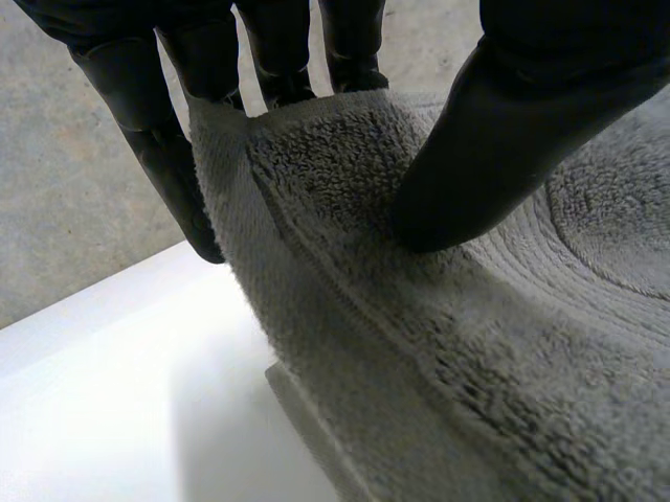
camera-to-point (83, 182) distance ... 46.6 cm.
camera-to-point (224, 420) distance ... 18.4 cm.
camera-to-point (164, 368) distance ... 24.8 cm.
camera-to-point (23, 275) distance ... 46.3 cm.
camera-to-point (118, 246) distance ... 50.0 cm.
